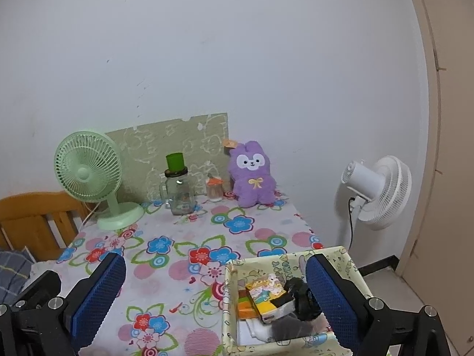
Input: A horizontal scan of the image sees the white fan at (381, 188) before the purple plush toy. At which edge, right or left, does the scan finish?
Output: left
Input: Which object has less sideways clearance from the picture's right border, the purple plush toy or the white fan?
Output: the white fan
